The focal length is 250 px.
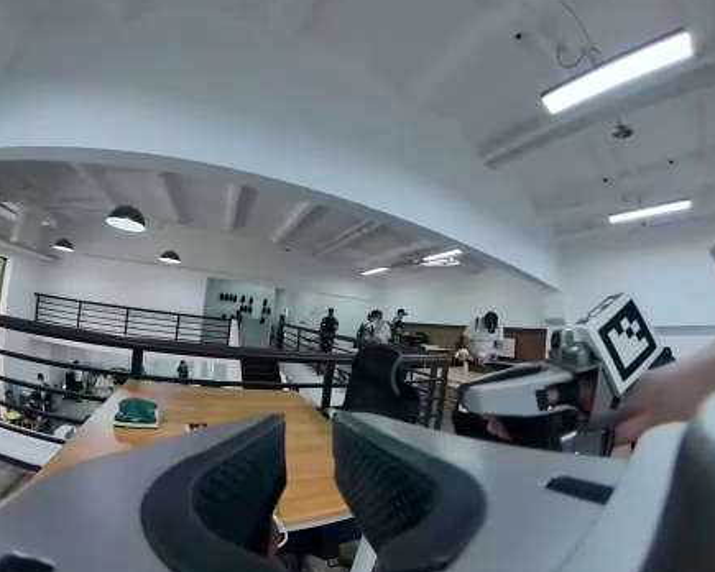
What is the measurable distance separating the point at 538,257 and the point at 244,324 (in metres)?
7.26

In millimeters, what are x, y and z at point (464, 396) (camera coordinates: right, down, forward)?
(107, 105, 225)

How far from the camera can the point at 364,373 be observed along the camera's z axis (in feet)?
3.69

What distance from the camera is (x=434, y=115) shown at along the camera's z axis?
8.659 feet

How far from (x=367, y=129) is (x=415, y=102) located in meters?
0.91

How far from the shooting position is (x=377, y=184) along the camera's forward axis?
202.7cm

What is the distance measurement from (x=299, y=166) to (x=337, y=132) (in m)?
0.55

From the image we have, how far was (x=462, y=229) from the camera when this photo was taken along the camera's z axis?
8.615 ft

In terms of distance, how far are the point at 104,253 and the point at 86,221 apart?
3.552 feet

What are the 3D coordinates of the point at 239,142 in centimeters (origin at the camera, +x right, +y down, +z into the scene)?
(-76.6, -100.1, 143.5)

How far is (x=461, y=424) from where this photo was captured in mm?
967

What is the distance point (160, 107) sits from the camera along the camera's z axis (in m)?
1.15

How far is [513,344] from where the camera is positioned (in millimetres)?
4799

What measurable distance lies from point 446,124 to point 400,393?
3127mm

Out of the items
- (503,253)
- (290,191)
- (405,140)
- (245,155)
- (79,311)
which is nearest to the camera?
(245,155)

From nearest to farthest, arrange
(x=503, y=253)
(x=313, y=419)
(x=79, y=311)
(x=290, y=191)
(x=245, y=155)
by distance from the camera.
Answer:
(x=313, y=419) < (x=245, y=155) < (x=290, y=191) < (x=503, y=253) < (x=79, y=311)

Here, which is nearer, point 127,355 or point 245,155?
point 245,155

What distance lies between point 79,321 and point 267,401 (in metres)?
7.15

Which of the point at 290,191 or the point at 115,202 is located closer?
the point at 290,191

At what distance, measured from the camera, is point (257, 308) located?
708.2cm

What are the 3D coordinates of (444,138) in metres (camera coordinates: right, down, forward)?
(1.071, -1.724, 2.714)

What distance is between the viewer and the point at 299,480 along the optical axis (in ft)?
1.90
